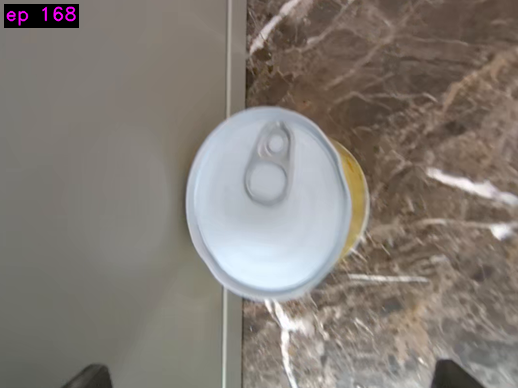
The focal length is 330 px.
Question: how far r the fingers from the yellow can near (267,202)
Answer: Approximately 0.068 metres.

